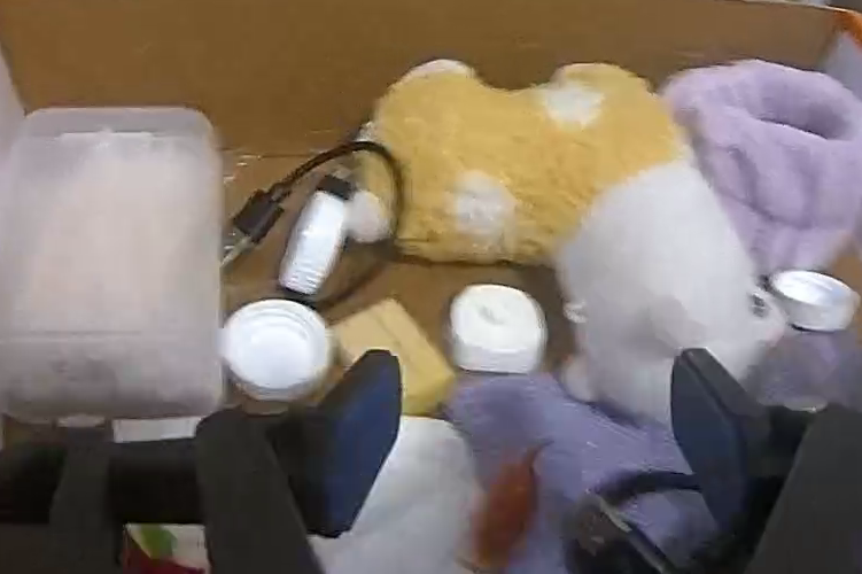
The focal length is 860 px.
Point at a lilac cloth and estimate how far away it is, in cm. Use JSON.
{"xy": [790, 150], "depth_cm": 27.4}
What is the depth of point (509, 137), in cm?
24.7
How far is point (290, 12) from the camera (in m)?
0.258
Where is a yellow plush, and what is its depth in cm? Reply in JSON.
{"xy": [503, 171], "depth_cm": 24.3}
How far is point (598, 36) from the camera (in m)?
0.300
